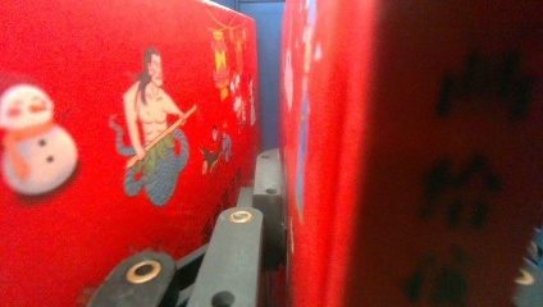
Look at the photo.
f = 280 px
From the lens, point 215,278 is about 5.8 cm away.
